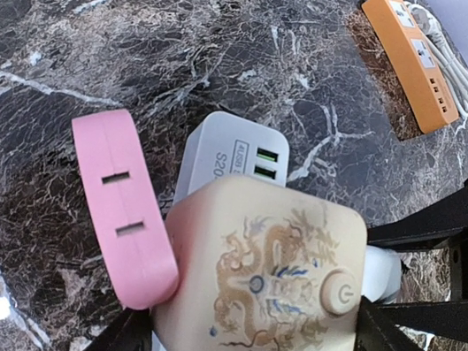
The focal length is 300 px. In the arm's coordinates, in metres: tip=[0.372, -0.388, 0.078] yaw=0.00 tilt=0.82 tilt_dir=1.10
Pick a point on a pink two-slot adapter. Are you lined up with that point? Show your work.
Pink two-slot adapter: pixel (138, 255)
Going straight down, the gripper lands at: (250, 317)
Gap right in the image ≈ -0.038 m
Gap up in the image ≈ 0.022 m
Image right, in the arm's axes = (cos(yaw), sin(yaw)) = (cos(0.00), sin(0.00)) = (1.000, 0.000)
Image up, in the arm's axes = (-sin(yaw), cos(yaw)) = (0.000, 1.000)
Move = gap right × image right + gap up × image up = -0.038 × (1.000, 0.000) + 0.022 × (0.000, 1.000) = (-0.038, 0.022) m
Target = tip + move = (0.372, -0.388) + (-0.038, 0.022) = (0.334, -0.366) m
Length of the move = √((-0.038)² + 0.022²) = 0.044 m
Lined up (within 0.02 m)? 0.044 ≥ 0.02, so no
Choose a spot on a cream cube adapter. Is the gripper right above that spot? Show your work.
Cream cube adapter: pixel (270, 255)
Going straight down, the gripper lands at: (250, 317)
Gap right in the image ≈ -0.006 m (as if seen from straight overhead; perspective puts the point's pixel right of the landing spot)
Gap up in the image ≈ 0.022 m
Image right, in the arm's axes = (cos(yaw), sin(yaw)) = (cos(0.00), sin(0.00)) = (1.000, 0.000)
Image up, in the arm's axes = (-sin(yaw), cos(yaw)) = (0.000, 1.000)
Move = gap right × image right + gap up × image up = -0.006 × (1.000, 0.000) + 0.022 × (0.000, 1.000) = (-0.006, 0.022) m
Target = tip + move = (0.372, -0.388) + (-0.006, 0.022) = (0.366, -0.366) m
Length of the move = √((-0.006)² + 0.022²) = 0.023 m
Lined up (within 0.02 m)? 0.023 ≥ 0.02, so no
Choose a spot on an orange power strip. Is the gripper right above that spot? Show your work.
Orange power strip: pixel (397, 31)
Going straight down, the gripper lands at: (250, 317)
Gap right in the image ≈ 0.191 m
Gap up in the image ≈ 0.222 m
Image right, in the arm's axes = (cos(yaw), sin(yaw)) = (cos(0.00), sin(0.00)) = (1.000, 0.000)
Image up, in the arm's axes = (-sin(yaw), cos(yaw)) = (0.000, 1.000)
Move = gap right × image right + gap up × image up = 0.191 × (1.000, 0.000) + 0.222 × (0.000, 1.000) = (0.191, 0.222) m
Target = tip + move = (0.372, -0.388) + (0.191, 0.222) = (0.563, -0.166) m
Length of the move = √(0.191² + 0.222²) = 0.293 m
Lined up (within 0.02 m)? 0.293 ≥ 0.02, so no
